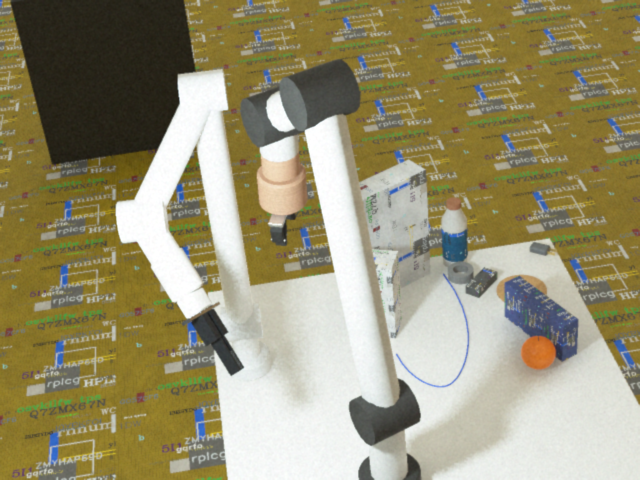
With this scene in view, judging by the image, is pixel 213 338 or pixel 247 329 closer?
pixel 213 338

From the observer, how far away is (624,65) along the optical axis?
14.876 ft

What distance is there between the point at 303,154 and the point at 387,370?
7.865ft

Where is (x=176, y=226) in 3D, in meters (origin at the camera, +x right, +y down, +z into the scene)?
(-0.473, -0.044, 3.902)

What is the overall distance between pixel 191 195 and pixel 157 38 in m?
0.557

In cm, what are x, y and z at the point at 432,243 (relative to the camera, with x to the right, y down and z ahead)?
(35.1, 1.1, 369.5)

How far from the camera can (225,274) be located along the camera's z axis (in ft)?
7.042

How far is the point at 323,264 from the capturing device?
365.6 centimetres

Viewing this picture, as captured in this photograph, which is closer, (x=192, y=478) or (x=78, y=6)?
(x=192, y=478)

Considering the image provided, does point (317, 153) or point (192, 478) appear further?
point (192, 478)

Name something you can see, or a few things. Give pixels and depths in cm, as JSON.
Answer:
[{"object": "plug", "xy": [541, 249], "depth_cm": 251.6}]

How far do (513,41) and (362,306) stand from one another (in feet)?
10.447

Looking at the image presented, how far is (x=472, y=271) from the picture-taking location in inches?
97.18

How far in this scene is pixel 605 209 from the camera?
3762mm

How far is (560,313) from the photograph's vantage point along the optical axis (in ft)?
7.301

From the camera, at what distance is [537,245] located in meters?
2.527

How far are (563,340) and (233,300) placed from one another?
62.0cm

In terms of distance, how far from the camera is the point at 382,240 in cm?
237.5
